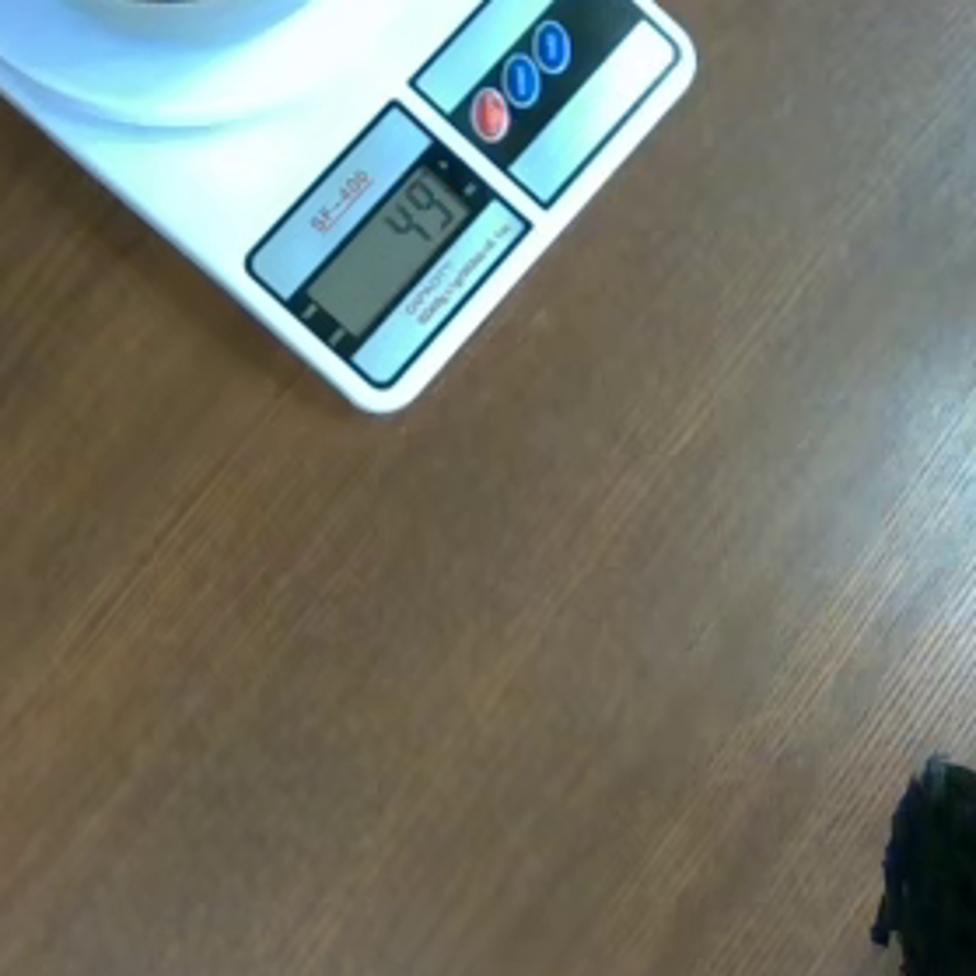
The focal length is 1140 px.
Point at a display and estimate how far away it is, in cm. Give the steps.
Pixel: (421, 218)
Edge pixels: (330, 317), (446, 186)
Apparent span = sqrt((446 - 330)**2 + (317 - 186)**2) = 175 px
Physical span ~ 5.2 cm
Depth = focal length * physical span / apparent span = 1140 * 5.2 / 175 = 33.9 cm
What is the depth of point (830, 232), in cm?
35.7
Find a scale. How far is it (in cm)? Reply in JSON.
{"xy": [358, 155], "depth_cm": 33.0}
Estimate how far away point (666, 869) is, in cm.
32.5
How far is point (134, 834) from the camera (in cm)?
32.0
